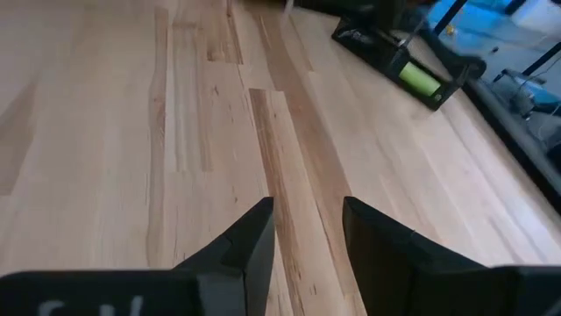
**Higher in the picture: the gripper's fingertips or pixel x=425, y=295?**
In the picture, the gripper's fingertips appear higher than pixel x=425, y=295.

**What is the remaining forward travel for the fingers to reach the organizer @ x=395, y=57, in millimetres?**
About 369 mm along the axis.

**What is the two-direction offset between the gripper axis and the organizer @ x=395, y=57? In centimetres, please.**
Go 15.8 cm right and 4.7 cm up.

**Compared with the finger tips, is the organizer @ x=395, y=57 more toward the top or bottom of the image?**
The organizer @ x=395, y=57 is closer to the top edge than the finger tips.

